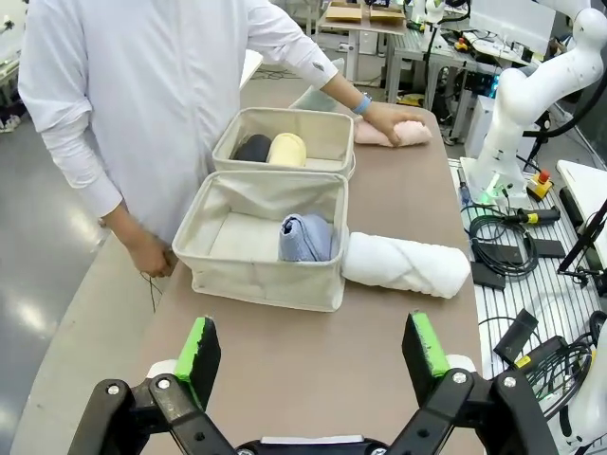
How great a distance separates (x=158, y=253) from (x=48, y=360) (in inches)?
50.94

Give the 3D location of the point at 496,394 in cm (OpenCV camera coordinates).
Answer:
(5.9, 5.0, 8.5)

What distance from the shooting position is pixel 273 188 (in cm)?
67.3

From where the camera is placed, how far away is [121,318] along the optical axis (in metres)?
1.526

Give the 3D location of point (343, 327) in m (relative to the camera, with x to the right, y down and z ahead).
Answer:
(0.071, 0.164, 0.573)

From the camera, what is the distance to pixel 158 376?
98 mm

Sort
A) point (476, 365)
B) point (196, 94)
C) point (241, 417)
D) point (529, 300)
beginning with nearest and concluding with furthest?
point (241, 417) → point (476, 365) → point (196, 94) → point (529, 300)

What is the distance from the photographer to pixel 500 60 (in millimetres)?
1928

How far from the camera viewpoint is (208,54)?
23.75 inches

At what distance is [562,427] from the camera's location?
1.249ft

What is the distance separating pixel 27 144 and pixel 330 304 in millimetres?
3801

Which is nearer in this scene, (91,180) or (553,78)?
(91,180)

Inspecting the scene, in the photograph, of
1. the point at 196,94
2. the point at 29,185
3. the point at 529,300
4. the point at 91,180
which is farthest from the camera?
the point at 29,185

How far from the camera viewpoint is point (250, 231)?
70.9cm

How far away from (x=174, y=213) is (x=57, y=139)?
0.315 m

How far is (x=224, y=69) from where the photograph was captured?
0.659 metres

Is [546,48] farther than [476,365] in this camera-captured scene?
Yes

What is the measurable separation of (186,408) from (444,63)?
2.373 meters

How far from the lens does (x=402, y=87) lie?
2686 millimetres

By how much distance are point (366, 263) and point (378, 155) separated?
41.6 cm

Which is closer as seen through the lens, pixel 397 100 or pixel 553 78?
pixel 553 78

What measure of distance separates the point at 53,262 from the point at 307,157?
1.839 metres

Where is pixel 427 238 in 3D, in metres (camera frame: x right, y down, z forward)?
(0.267, 0.013, 0.705)
